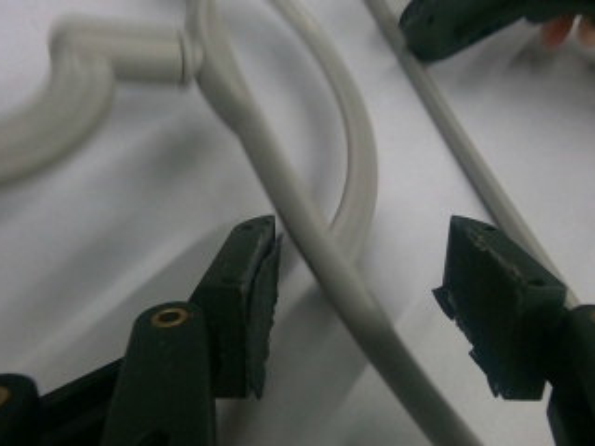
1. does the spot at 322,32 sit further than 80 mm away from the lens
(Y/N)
Y
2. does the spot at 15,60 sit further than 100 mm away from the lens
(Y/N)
Y
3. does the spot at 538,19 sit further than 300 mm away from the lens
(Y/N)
N
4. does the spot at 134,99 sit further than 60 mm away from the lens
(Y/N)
Y
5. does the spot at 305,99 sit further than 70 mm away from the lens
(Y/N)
Y
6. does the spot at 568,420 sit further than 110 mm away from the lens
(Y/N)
N
